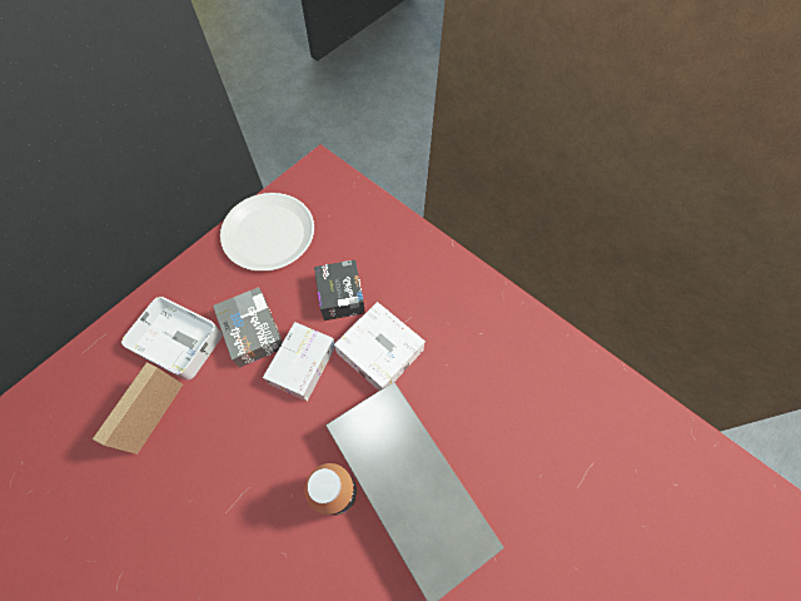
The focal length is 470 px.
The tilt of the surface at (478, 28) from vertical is 0°.
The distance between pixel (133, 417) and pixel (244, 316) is 168 mm.
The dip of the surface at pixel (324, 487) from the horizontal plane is 0°.
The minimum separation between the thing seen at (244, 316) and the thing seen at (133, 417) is 71 mm.
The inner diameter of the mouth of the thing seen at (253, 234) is 129 mm.
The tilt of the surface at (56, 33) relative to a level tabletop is 90°.
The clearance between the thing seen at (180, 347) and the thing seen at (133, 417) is 6 mm.
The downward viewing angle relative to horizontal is 65°.
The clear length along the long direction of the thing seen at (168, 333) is 93 mm.
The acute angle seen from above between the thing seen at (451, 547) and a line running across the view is 57°.
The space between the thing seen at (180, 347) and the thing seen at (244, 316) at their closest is 7 mm.
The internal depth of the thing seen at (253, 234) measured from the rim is 11 mm.
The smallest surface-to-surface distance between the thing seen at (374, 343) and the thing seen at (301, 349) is 6 mm.
